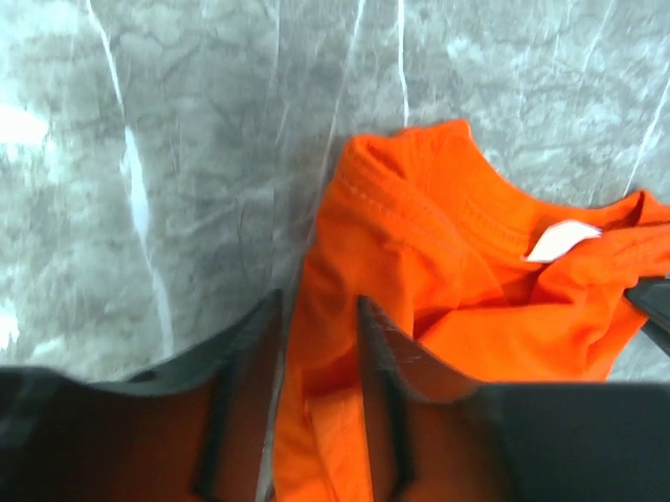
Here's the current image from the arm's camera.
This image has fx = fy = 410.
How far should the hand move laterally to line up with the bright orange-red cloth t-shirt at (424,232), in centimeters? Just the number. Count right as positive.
3.7
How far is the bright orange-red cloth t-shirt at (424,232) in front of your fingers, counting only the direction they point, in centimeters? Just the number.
1.6
